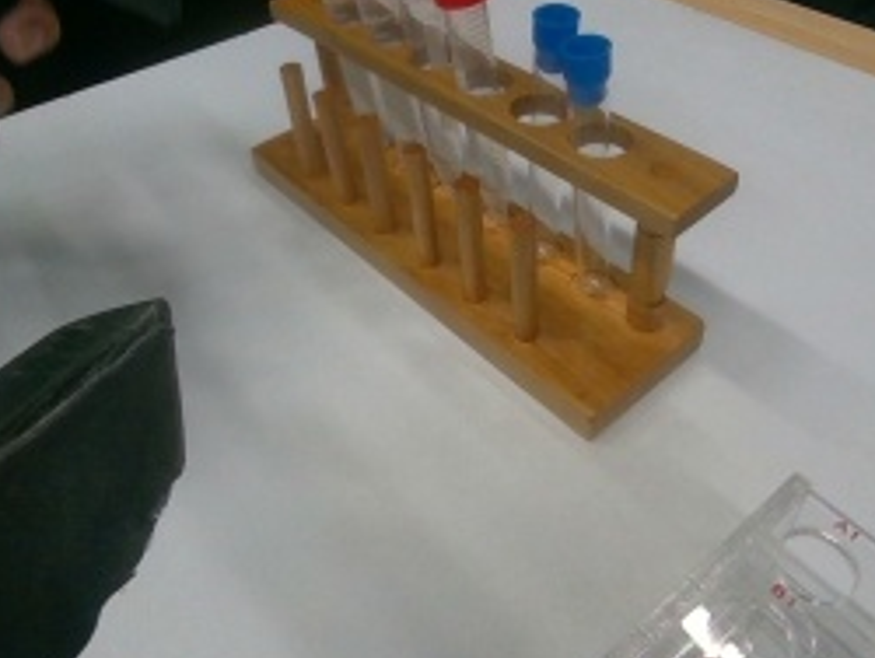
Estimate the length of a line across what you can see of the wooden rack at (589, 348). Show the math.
Physical size ≈ 20.8 cm
Opposite edges: (293, 121), (700, 324)
Size in the image = sqrt((700 - 293)^2 + (324 - 121)^2) = 455 px
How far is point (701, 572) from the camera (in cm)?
16.6
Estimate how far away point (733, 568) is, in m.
0.17
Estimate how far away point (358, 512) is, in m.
0.26
